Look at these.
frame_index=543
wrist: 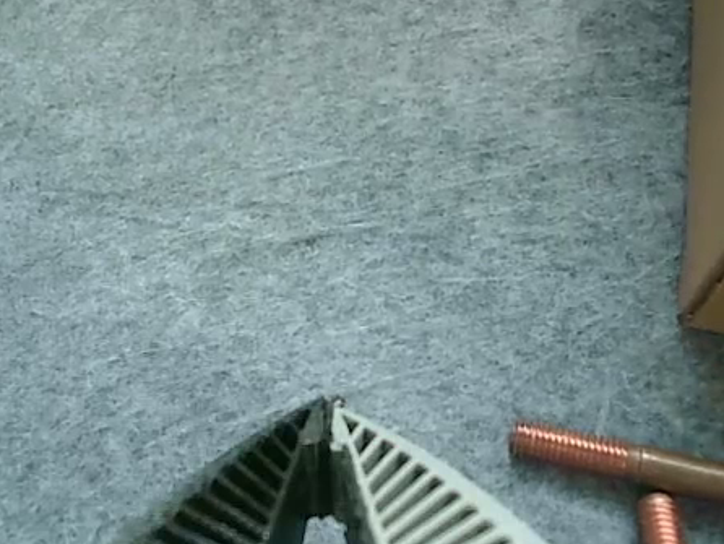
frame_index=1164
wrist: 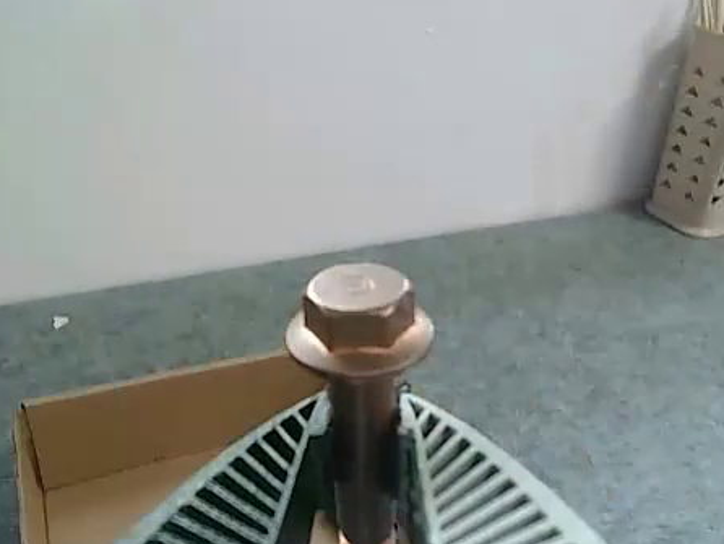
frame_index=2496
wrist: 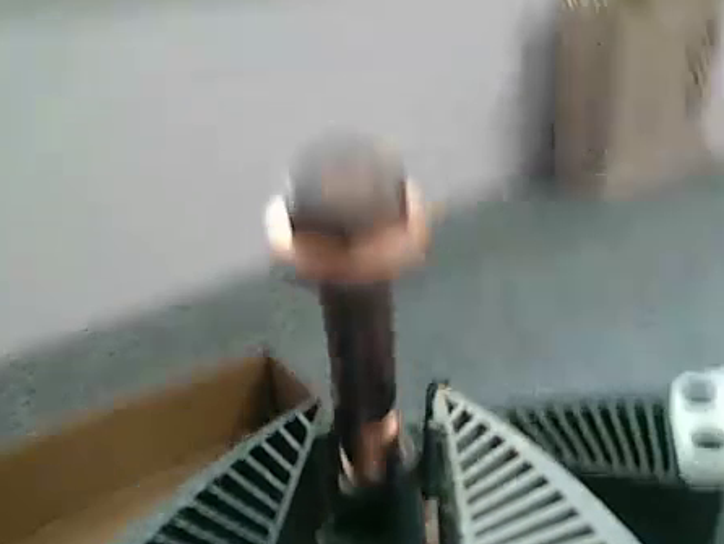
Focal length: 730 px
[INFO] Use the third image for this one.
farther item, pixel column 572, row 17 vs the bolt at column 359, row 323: Pixel column 572, row 17
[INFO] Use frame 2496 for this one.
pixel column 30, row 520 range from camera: 332 millimeters
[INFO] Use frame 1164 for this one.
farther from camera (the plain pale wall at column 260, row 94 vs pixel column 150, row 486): The plain pale wall at column 260, row 94
